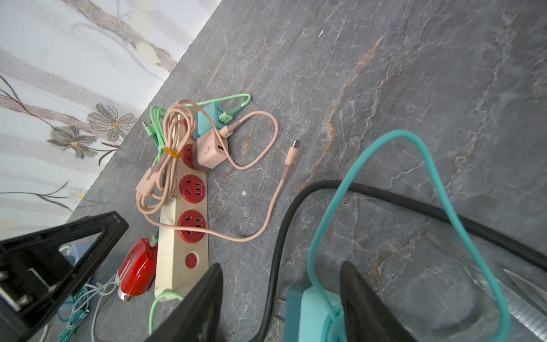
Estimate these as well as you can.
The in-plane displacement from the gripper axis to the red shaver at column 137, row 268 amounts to 19 cm to the left and 15 cm down.
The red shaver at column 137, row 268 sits 27 cm from the gripper's fingertips.
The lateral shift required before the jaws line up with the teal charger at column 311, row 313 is 2 cm to the right.
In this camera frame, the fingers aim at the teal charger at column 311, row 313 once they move down.
